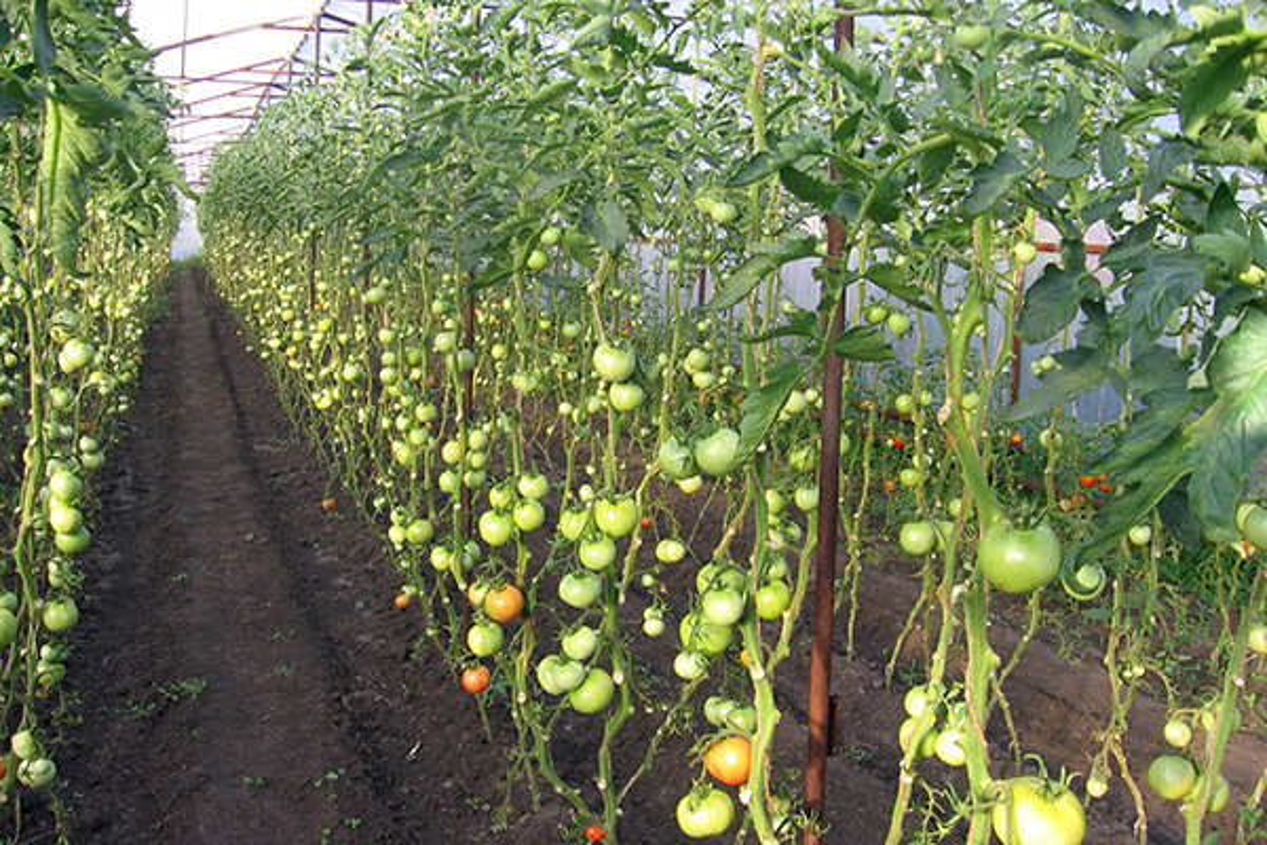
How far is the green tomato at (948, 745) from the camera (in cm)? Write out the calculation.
Endpoints: (950, 729), (950, 766)
Physical span ≈ 5.3 cm
Apparent span = 766 - 729 = 37 px
Focal length ≈ 880 px
Depth = focal length × physical span / apparent span = 880 × 5.3 / 37 = 126.1 cm
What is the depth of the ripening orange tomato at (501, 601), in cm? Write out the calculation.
Endpoints: (483, 603), (524, 603)
Physical span ≈ 9.4 cm
Apparent span = 524 - 483 = 41 px
Depth = focal length × physical span / apparent span = 880 × 9.4 / 41 = 201.8 cm
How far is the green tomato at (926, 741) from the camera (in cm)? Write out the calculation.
Endpoints: (897, 733), (934, 752)
Physical span ≈ 6.2 cm
Apparent span = √((934 - 897)² + (752 - 733)²) = 42 px
Depth = focal length × physical span / apparent span = 880 × 6.2 / 42 = 129.9 cm
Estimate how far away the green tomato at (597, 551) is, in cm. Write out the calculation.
Endpoints: (577, 553), (616, 553)
Physical span ≈ 7.2 cm
Apparent span = 616 - 577 = 39 px
Depth = focal length × physical span / apparent span = 880 × 7.2 / 39 = 162.5 cm
